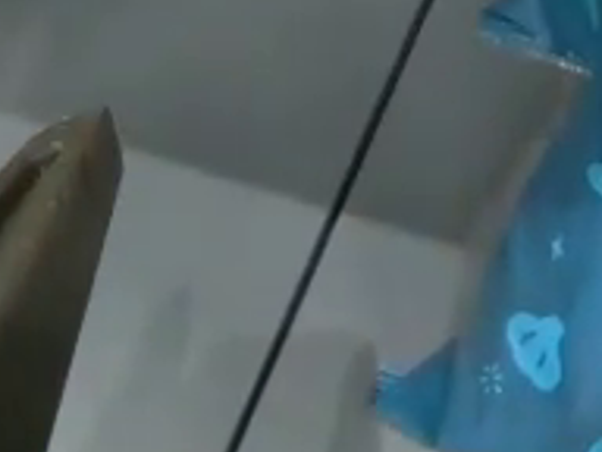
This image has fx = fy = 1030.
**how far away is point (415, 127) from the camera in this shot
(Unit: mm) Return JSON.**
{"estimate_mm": 335}

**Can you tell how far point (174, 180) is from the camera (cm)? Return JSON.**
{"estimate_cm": 32.6}

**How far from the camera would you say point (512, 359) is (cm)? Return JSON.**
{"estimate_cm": 23.6}

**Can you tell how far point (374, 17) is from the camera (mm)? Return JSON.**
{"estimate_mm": 364}

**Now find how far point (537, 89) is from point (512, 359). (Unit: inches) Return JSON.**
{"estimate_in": 5.3}

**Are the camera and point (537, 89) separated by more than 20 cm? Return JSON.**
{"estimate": true}

